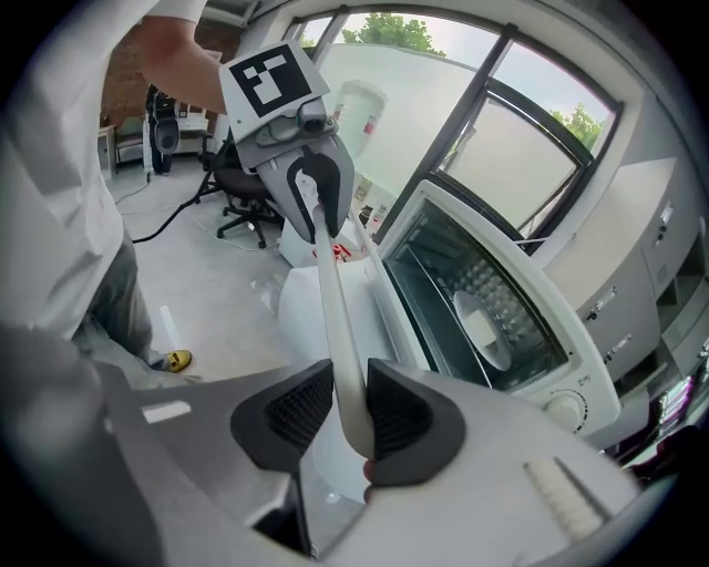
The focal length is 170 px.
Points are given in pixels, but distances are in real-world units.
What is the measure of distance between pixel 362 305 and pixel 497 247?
0.272m

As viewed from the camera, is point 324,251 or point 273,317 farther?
point 273,317

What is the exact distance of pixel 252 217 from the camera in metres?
1.273

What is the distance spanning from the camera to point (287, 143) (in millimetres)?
134

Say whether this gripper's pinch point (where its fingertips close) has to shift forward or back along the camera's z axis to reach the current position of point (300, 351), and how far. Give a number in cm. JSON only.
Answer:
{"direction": "forward", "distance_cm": 15.2}

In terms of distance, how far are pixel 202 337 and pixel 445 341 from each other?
104.8cm

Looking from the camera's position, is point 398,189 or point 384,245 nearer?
point 384,245

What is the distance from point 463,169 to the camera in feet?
3.147

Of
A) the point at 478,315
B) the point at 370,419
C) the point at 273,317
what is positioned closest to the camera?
the point at 370,419

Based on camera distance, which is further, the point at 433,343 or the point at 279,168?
the point at 433,343

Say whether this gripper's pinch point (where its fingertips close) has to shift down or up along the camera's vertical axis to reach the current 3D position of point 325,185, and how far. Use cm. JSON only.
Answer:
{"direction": "up", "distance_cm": 17.3}

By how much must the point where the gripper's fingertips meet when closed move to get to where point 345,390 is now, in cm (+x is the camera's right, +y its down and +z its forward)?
(0.3, 1.5, -1.3)

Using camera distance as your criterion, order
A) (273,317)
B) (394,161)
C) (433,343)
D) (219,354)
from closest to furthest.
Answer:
(433,343), (219,354), (273,317), (394,161)

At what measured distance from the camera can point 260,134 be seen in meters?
0.122

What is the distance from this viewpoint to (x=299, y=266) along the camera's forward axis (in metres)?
1.207

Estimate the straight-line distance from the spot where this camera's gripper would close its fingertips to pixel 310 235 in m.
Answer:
0.128

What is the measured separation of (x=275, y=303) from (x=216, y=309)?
356 millimetres

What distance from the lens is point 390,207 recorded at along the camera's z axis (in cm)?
127.1

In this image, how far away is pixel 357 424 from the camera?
8.0 cm

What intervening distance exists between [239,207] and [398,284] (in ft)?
5.577

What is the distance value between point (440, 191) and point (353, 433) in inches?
12.41

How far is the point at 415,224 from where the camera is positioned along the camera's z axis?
31.1 centimetres

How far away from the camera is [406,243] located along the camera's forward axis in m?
0.343

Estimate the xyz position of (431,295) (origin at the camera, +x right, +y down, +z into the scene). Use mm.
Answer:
(176, 32, 346)

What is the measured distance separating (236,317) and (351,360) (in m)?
1.003

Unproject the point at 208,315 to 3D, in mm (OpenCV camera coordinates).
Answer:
(-800, 195, 770)

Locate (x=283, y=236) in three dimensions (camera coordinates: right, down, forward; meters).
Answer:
(-0.516, -0.334, 1.202)
